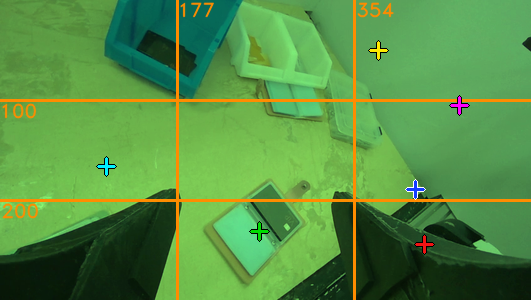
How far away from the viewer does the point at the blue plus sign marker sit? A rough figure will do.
0.72 meters
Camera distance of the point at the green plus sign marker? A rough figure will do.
0.43 meters
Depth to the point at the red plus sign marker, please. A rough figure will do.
0.08 meters
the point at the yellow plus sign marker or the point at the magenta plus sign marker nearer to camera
The point at the magenta plus sign marker
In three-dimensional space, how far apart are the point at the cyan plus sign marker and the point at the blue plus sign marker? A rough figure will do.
0.72 meters
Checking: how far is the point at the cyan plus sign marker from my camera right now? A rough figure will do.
0.38 meters
